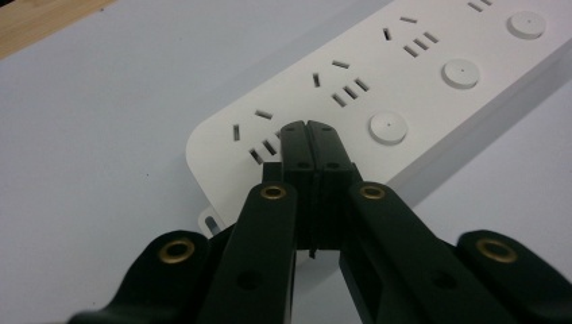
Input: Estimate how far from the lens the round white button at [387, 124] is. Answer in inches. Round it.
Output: I'd say 5 in.
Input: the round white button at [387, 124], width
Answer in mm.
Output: Probably around 14 mm.
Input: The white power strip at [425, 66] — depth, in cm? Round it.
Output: Approximately 13 cm.
